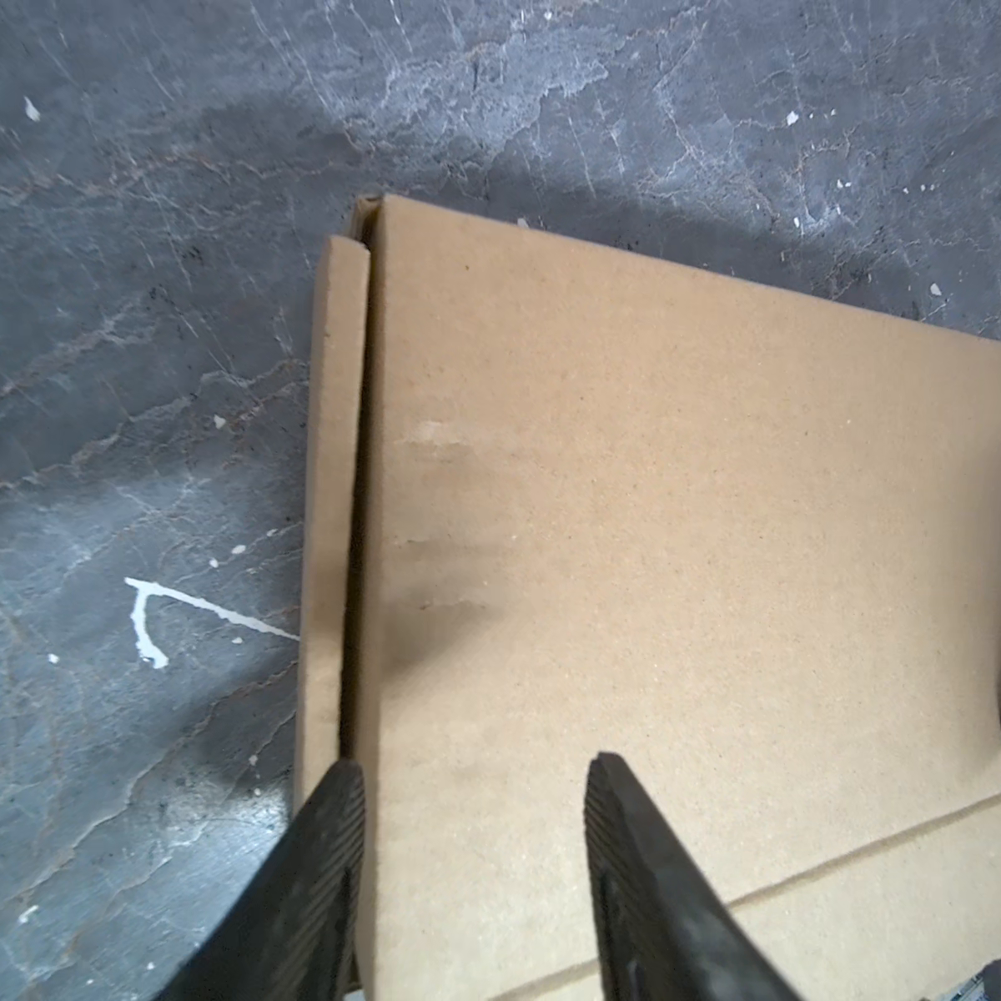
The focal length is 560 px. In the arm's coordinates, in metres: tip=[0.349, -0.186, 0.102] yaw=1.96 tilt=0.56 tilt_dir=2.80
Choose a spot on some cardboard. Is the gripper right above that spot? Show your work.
Cardboard: at (691, 515)
Where the gripper would land: (424, 728)
Offset right in the picture ≈ 0.077 m
Offset up in the picture ≈ 0.038 m
Picture right, in the arm's axes = (cos(yaw), sin(yaw)) = (cos(1.96), sin(1.96)) = (-0.379, 0.925)
Picture up, in the arm's axes = (-sin(yaw), cos(yaw)) = (-0.925, -0.379)
Move = offset right × picture right + offset up × picture up = 0.077 × (-0.379, 0.925) + 0.038 × (-0.925, -0.379) = (-0.064, 0.057) m
Target = tip + move = (0.349, -0.186) + (-0.064, 0.057) = (0.285, -0.129) m
Length of the move = √((-0.064)² + 0.057²) = 0.086 m
Lined up (within 0.02 m)? 0.086 ≥ 0.02, so no
